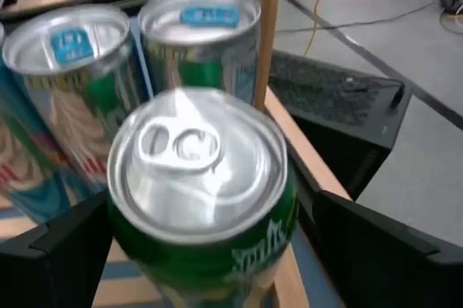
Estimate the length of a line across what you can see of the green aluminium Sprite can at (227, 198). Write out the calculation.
True span ≈ 5.6 cm
Opposite edges: (111, 198), (295, 198)
Apparent span = 295 − 111 = 184 px
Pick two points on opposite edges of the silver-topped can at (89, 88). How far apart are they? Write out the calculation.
True span ≈ 4.6 cm
Opposite edges: (44, 118), (137, 57)
Apparent span = √((137 − 44)² + (118 − 57)²) = 111 px
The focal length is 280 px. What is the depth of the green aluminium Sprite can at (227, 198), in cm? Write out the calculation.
Distance from the camera = focal length × true span ÷ apparent span = 280 × 5.6 ÷ 184 = 8.5 cm
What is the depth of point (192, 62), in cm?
10.8
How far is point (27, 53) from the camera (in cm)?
10.9
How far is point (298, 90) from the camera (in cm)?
70.4
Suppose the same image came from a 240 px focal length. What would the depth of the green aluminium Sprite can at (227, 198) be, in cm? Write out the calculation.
Distance from the camera = focal length × true span ÷ apparent span = 240 × 5.6 ÷ 184 = 7.3 cm
